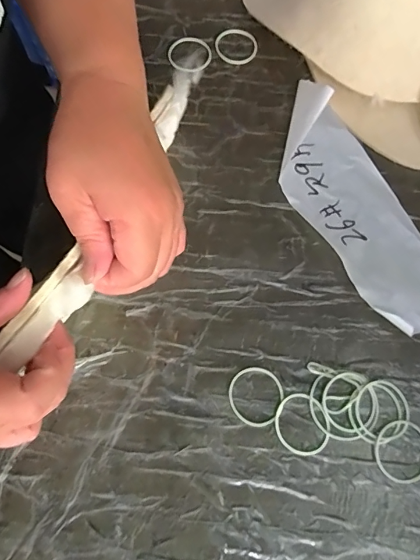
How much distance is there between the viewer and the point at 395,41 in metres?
0.363

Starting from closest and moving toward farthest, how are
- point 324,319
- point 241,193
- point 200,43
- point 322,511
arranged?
point 322,511
point 324,319
point 241,193
point 200,43

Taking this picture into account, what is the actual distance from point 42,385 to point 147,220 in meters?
0.099

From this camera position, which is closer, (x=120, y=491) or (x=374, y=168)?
(x=120, y=491)

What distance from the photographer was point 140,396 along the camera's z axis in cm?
32.1

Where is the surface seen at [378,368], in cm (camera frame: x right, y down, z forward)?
(12.9, 6.8, 33.1)

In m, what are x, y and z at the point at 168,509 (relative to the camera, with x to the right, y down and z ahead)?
(-0.028, 0.157, 0.296)

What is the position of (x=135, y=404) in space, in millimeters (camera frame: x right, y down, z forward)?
(-55, 91, 320)

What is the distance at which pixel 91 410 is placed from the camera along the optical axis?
0.316 meters

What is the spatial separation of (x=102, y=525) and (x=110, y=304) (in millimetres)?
154

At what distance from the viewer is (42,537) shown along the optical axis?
288 mm

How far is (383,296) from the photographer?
33.9 centimetres

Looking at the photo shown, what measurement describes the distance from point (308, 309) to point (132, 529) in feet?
0.663

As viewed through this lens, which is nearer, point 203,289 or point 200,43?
point 203,289

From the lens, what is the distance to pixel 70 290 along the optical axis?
0.828 ft

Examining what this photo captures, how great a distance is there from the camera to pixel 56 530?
0.290 m

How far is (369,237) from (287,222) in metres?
0.069

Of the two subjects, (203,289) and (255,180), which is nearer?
(203,289)

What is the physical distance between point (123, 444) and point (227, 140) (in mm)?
273

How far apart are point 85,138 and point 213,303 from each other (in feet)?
0.545

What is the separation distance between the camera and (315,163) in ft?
1.288

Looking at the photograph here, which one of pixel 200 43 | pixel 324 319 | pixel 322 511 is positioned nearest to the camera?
pixel 322 511

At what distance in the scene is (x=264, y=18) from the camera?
1.356ft
